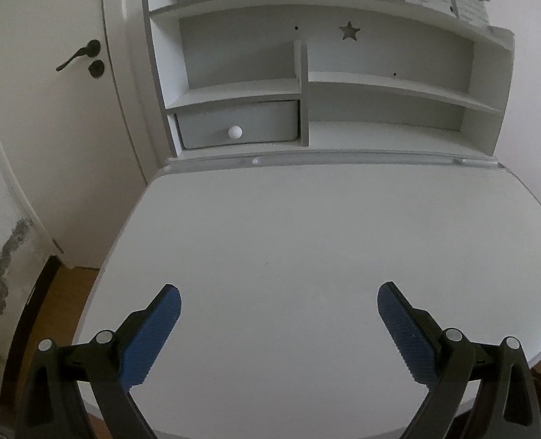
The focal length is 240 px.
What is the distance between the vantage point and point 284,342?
7.15 inches

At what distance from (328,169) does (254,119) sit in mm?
163

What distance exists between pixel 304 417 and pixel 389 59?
2.083 ft

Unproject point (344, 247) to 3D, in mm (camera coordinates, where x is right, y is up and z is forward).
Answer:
(79, -30, 252)

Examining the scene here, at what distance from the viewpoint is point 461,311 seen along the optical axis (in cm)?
17.3

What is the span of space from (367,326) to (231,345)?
0.382 feet

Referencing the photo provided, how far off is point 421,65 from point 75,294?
170.2 centimetres

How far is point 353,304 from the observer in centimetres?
20.1

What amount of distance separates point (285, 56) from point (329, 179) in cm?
30.8

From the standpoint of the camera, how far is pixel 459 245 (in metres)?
0.23

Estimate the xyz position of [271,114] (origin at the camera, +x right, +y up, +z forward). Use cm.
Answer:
(0.2, 18.7, 40.7)

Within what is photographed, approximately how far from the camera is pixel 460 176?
0.34 meters

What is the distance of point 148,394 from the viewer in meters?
0.14

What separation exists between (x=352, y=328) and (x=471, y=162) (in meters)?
0.47

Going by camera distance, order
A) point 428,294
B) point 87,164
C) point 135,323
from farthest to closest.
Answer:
1. point 87,164
2. point 428,294
3. point 135,323

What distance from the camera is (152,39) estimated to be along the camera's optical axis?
289 mm

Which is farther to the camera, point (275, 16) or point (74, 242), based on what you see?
point (74, 242)

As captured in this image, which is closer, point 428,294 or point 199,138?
point 428,294

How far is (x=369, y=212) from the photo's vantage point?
29.0 cm

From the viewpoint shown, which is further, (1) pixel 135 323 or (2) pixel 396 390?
(2) pixel 396 390

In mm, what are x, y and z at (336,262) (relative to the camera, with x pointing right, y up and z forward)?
(66, -44, 238)

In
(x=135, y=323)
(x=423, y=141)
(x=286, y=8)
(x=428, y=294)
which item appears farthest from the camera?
(x=423, y=141)

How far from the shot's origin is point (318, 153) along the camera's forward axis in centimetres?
41.3
